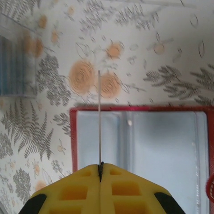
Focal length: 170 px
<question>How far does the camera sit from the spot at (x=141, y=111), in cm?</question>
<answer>17.5 centimetres.</answer>
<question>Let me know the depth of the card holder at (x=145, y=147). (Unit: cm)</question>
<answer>17.3 centimetres.</answer>
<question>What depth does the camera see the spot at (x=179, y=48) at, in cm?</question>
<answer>15.5 centimetres.</answer>
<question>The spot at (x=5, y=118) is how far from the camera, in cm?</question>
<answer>32.6 centimetres.</answer>
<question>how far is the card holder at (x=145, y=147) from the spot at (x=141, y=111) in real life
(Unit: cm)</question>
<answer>3.5 centimetres.</answer>
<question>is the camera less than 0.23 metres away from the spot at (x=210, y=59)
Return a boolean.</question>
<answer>True</answer>
